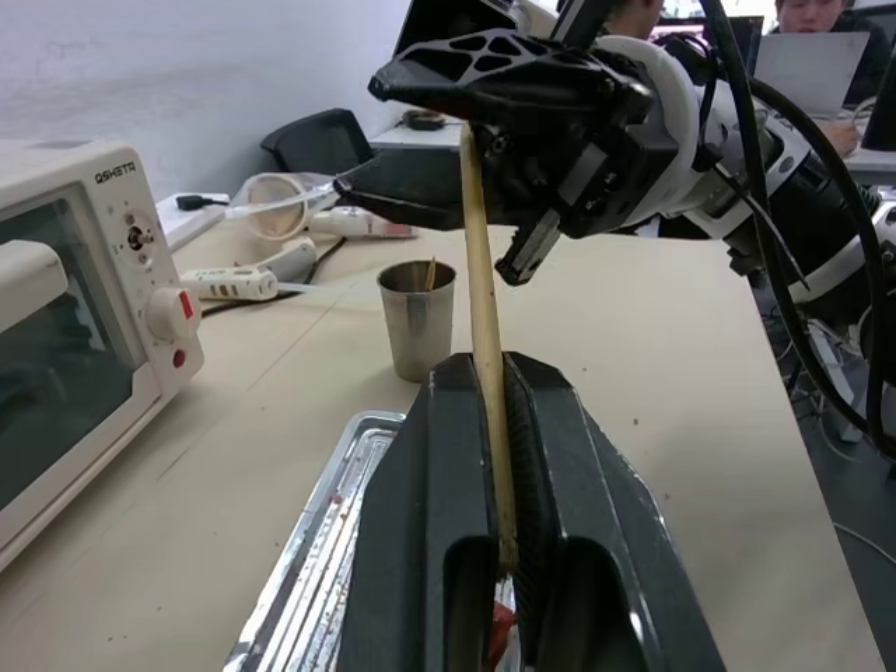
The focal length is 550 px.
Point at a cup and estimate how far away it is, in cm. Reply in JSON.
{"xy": [417, 314], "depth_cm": 41.3}
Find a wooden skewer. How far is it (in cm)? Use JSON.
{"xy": [483, 308], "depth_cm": 10.0}
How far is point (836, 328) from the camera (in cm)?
26.1
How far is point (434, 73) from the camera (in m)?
0.14
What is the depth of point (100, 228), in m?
0.33
